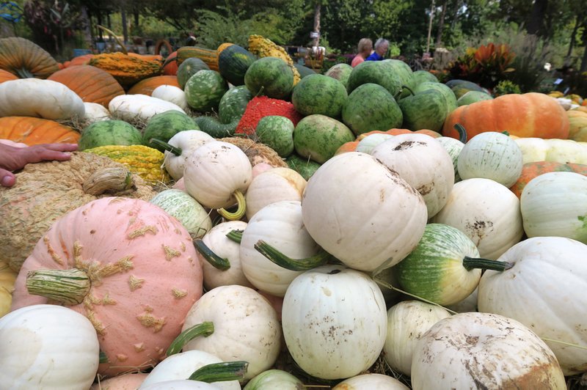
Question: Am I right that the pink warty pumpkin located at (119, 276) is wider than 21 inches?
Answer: No.

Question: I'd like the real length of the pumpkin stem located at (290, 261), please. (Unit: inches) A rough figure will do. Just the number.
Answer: 5

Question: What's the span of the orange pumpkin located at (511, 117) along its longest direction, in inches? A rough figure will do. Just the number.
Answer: 17

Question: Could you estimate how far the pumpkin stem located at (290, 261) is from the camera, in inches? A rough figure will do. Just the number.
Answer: 26

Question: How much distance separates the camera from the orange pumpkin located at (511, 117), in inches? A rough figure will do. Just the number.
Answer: 56

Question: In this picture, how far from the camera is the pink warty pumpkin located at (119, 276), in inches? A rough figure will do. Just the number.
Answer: 28

